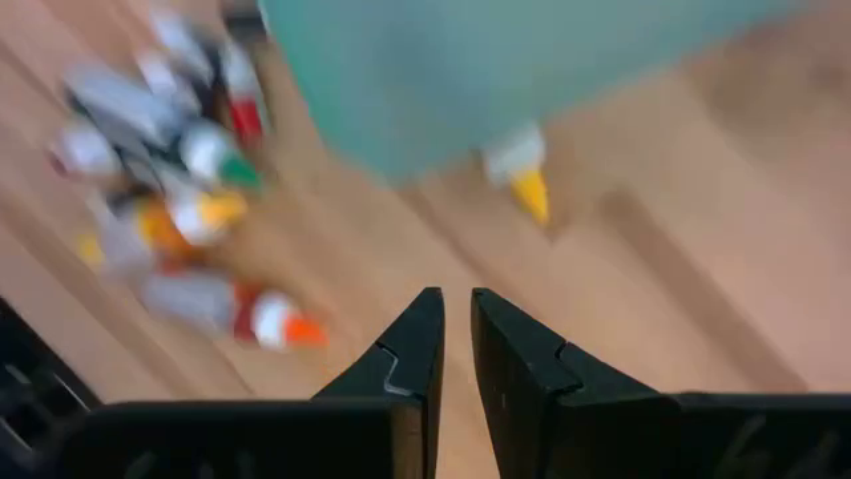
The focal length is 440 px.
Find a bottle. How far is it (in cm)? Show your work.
Location: (232, 308)
Opposite edges: (142, 281), (326, 337)
Size in the image = √((326 − 142)² + (337 − 281)²) = 192 px
Physical size ≈ 12.2 cm
Depth = focal length × physical size ÷ size in the image = 440 × 12.2 ÷ 192 = 28.0 cm
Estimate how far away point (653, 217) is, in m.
0.20
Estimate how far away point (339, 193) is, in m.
0.25
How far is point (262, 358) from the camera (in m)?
0.30
